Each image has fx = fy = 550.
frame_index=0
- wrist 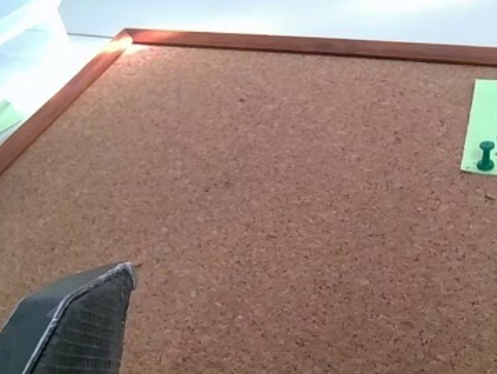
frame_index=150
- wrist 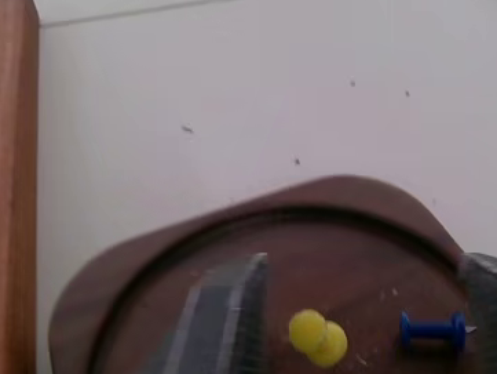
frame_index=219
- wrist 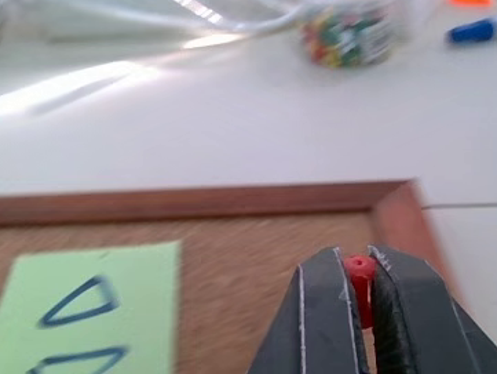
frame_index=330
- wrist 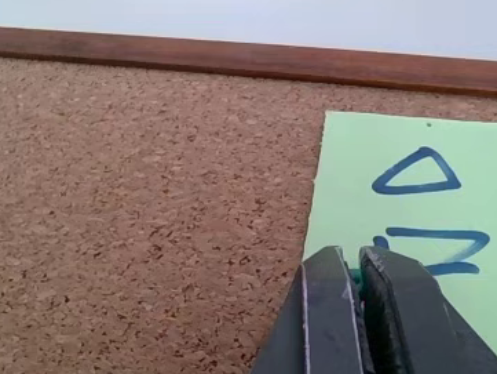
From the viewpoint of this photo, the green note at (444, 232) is 131mm away.
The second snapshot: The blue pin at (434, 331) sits 98mm from the camera.
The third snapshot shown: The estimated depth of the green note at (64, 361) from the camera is 152mm.
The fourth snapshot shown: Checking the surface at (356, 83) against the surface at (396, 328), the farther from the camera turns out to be the surface at (356, 83).
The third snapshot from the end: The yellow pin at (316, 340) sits 97mm from the camera.
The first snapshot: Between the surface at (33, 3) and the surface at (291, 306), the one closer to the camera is the surface at (291, 306).
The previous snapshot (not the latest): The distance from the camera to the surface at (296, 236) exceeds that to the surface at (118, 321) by 31mm.
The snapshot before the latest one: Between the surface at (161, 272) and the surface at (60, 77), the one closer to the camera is the surface at (161, 272).
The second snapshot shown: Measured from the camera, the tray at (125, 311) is 102mm away.
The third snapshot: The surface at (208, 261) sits 187mm from the camera.
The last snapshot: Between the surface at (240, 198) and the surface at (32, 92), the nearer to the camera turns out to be the surface at (240, 198).
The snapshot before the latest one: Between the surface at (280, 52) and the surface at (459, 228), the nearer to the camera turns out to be the surface at (459, 228).
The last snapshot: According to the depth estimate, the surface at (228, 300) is 120mm from the camera.
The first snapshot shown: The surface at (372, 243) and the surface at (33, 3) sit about 272mm from each other.
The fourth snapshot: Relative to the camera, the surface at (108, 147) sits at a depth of 168mm.
